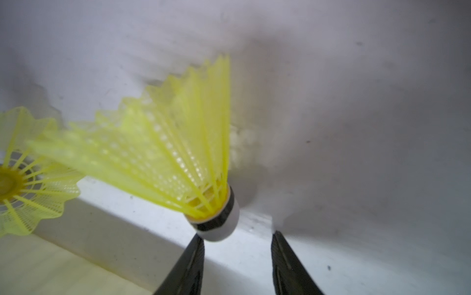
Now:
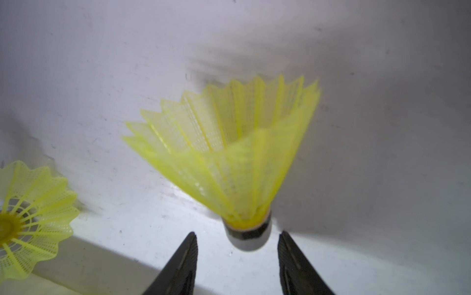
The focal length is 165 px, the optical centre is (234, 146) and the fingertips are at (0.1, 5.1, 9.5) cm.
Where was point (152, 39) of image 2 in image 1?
out of view
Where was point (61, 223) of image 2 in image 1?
[67, 183]
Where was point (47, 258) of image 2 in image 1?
[52, 216]
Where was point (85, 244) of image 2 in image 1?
[92, 208]
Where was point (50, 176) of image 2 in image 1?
[56, 130]
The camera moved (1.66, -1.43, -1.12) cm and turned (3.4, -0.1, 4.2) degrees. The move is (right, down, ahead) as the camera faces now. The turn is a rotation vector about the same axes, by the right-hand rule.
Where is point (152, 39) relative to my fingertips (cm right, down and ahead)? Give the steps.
Match in image 1: out of view, so can't triangulate
Estimated depth ≈ 8.5 cm
Right of the camera ≈ -4.2 cm
Down from the camera ≈ -5.1 cm
Offset = (right, down, depth) − fingertips = (-4.2, -5.1, 8.5) − (0.1, 5.1, 9.5) = (-4.3, -10.2, -1.0) cm
Is that point where the fingertips would close? no
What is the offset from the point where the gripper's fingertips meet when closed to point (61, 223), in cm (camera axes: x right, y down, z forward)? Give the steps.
Match in image 1: (67, 183)
Lens distortion: small, but non-square pixels can throw off triangulation
Estimated depth ≈ 11.7 cm
Right of the camera ≈ -12.3 cm
Down from the camera ≈ 5.1 cm
Offset = (right, down, depth) − fingertips = (-12.3, 5.1, 11.7) − (0.1, 5.1, 9.5) = (-12.4, 0.0, 2.2) cm
Is that point where the fingertips would close? no
